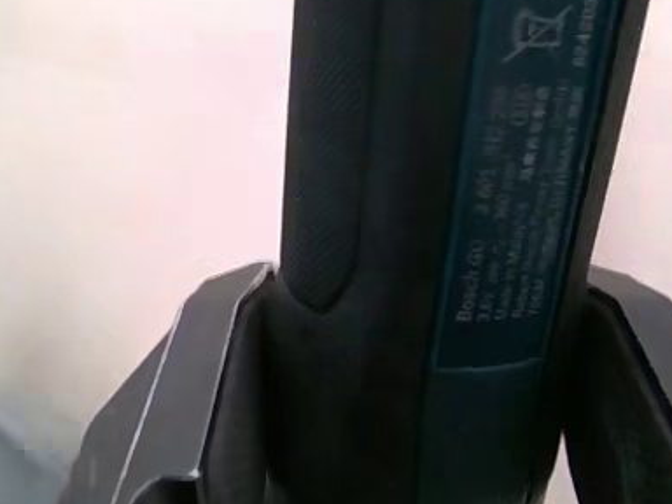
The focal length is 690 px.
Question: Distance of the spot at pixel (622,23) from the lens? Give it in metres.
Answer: I'd say 0.060 metres.

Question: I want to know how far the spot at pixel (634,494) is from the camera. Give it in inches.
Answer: Depth: 2.6 inches.

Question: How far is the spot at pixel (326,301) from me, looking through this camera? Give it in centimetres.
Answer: 7.0 centimetres, roughly.

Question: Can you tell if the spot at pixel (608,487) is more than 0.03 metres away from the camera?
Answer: Yes

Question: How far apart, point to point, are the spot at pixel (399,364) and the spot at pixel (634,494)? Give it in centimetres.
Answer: Estimated: 2.6 centimetres.

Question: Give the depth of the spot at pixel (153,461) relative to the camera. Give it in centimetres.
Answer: Roughly 6.0 centimetres from the viewpoint.

